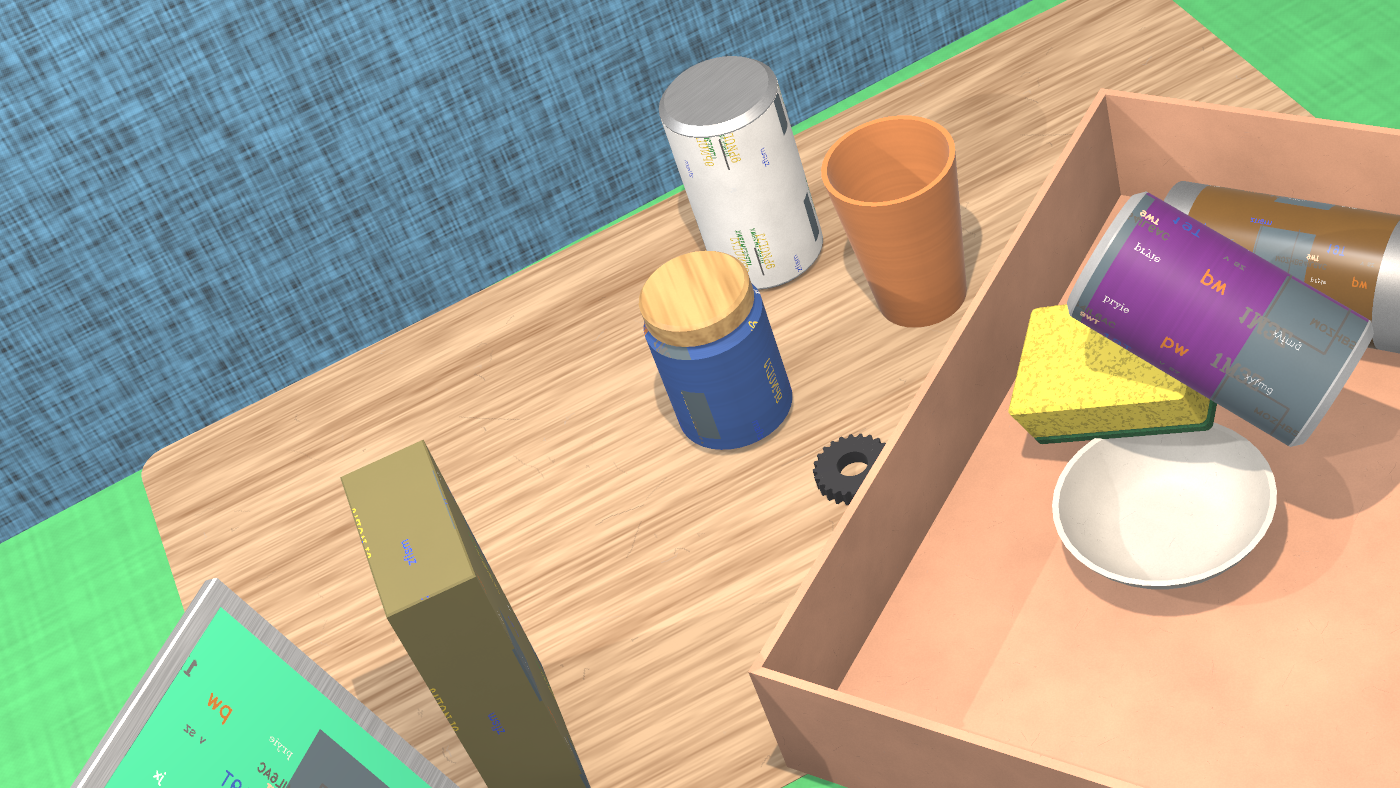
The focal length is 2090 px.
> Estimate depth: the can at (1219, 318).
0.911m.
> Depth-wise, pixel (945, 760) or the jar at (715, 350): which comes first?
Pixel (945, 760).
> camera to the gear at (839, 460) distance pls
1.071m.
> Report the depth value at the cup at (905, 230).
1.072m.
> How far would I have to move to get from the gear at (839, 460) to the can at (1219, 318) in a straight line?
0.233m.
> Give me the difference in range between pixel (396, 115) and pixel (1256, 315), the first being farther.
0.516m.
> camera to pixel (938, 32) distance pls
1.587m.
